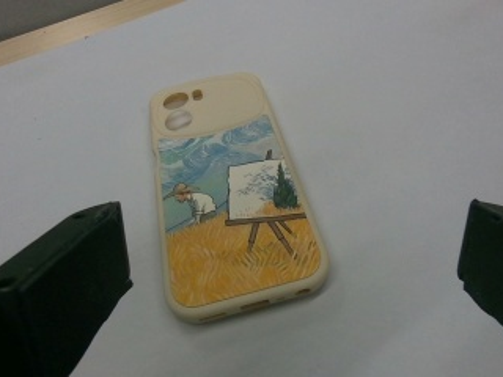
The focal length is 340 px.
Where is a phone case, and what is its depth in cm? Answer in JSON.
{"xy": [245, 261], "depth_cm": 16.9}
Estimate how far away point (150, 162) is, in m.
0.23
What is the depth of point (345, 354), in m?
0.15
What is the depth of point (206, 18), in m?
0.34
